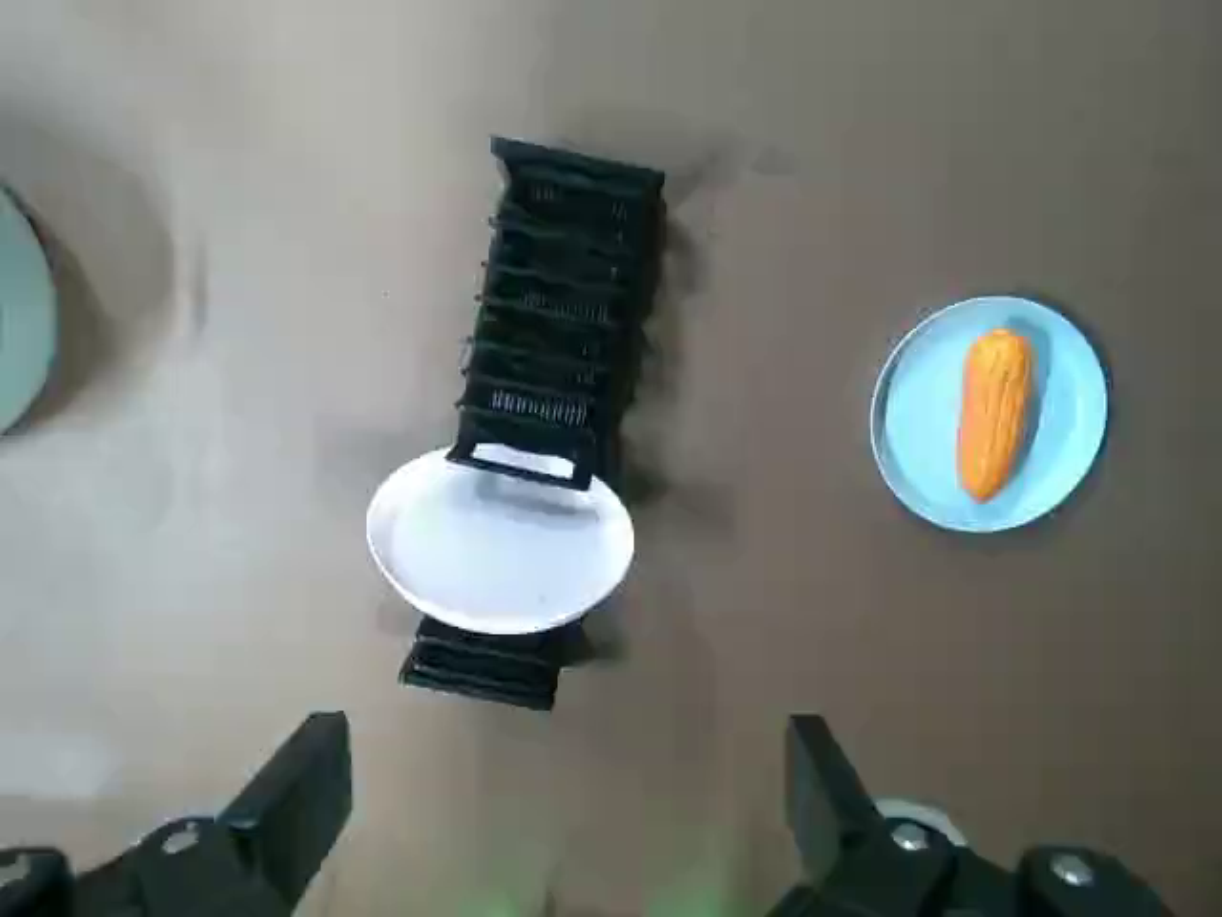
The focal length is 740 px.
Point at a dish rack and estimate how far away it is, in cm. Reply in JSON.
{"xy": [575, 253], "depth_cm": 54.8}
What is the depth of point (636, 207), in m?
0.536
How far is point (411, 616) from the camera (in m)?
0.630
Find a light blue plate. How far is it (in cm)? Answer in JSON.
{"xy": [919, 392], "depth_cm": 58.8}
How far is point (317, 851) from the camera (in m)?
0.124
